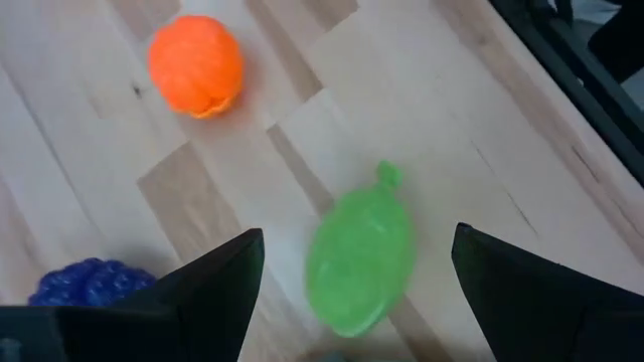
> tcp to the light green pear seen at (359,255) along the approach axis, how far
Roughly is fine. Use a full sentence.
Projected onto the approach axis, the distance from the fingertips to the light green pear seen at (359,255) comes to 1 in.
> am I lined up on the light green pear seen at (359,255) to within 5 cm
yes
